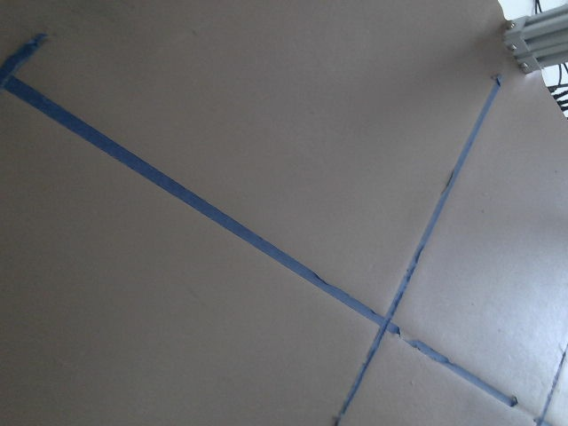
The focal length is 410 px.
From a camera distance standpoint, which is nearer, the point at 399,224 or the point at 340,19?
the point at 340,19

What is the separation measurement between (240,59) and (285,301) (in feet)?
0.694

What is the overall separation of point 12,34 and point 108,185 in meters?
0.109

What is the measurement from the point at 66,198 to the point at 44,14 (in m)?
0.120

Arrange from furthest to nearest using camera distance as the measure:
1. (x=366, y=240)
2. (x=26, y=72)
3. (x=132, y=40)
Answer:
(x=366, y=240), (x=132, y=40), (x=26, y=72)

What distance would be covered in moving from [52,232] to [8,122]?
74 millimetres

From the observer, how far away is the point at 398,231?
1.447 feet

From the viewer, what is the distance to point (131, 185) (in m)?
0.301

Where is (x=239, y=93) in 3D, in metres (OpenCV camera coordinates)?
(-0.037, -0.100, 0.338)

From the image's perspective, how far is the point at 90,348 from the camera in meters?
0.294

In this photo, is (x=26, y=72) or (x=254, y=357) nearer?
(x=26, y=72)

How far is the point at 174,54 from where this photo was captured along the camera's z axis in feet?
1.015

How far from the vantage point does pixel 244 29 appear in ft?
1.103

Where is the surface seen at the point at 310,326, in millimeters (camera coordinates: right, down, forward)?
(24, 105, 391)

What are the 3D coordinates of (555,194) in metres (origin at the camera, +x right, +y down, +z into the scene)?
(0.392, -0.030, 0.595)

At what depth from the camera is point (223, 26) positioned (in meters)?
0.327

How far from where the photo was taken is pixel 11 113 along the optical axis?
261 millimetres

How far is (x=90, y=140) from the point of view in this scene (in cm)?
28.5

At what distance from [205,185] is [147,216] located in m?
0.051

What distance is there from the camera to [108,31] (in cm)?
28.6

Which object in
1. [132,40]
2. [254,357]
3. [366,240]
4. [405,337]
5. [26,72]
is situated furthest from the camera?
[405,337]

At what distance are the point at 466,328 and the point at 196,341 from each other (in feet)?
1.143

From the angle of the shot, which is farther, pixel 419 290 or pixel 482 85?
pixel 482 85
